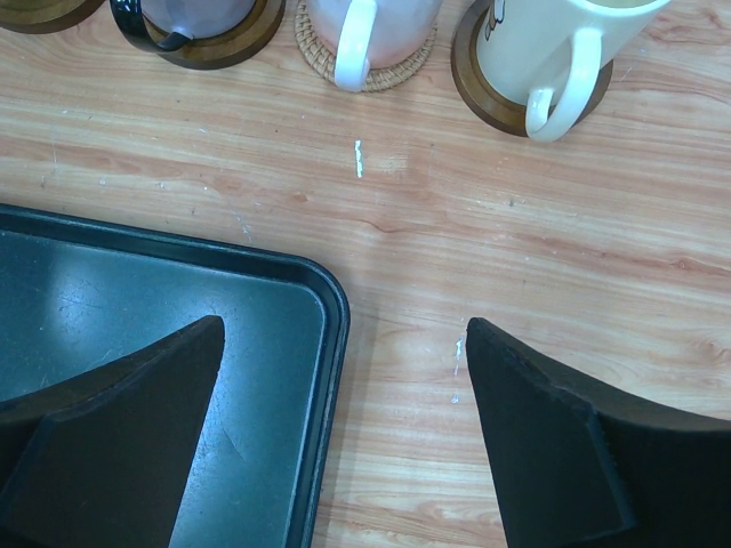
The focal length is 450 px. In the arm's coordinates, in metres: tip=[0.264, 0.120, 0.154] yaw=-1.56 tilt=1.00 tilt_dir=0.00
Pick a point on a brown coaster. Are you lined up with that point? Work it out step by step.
Brown coaster: at (500, 113)
Where the gripper would land if it went straight down: (345, 330)
Offset right in the picture ≈ 0.103 m
Offset up in the picture ≈ 0.145 m
Picture right, in the arm's axes = (cos(yaw), sin(yaw)) = (cos(-1.56), sin(-1.56)) = (0.011, -1.000)
Picture up, in the arm's axes = (-sin(yaw), cos(yaw)) = (1.000, 0.011)
Move = offset right × picture right + offset up × picture up = 0.103 × (0.011, -1.000) + 0.145 × (1.000, 0.011) = (0.146, -0.101) m
Goal = tip + move = (0.264, 0.120) + (0.146, -0.101) = (0.410, 0.019) m
Length of the move = √(0.146² + (-0.101)²) = 0.178 m
Lined up (within 0.02 m)? 0.178 ≥ 0.02, so no
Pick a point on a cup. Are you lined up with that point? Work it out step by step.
Cup: at (544, 50)
Where the gripper would land if it went straight down: (345, 330)
Offset right in the picture ≈ 0.108 m
Offset up in the picture ≈ 0.153 m
Picture right, in the arm's axes = (cos(yaw), sin(yaw)) = (cos(-1.56), sin(-1.56)) = (0.011, -1.000)
Picture up, in the arm's axes = (-sin(yaw), cos(yaw)) = (1.000, 0.011)
Move = offset right × picture right + offset up × picture up = 0.108 × (0.011, -1.000) + 0.153 × (1.000, 0.011) = (0.154, -0.106) m
Goal = tip + move = (0.264, 0.120) + (0.154, -0.106) = (0.418, 0.014) m
Length of the move = √(0.154² + (-0.106)²) = 0.187 m
Lined up (within 0.02 m)? 0.187 ≥ 0.02, so no
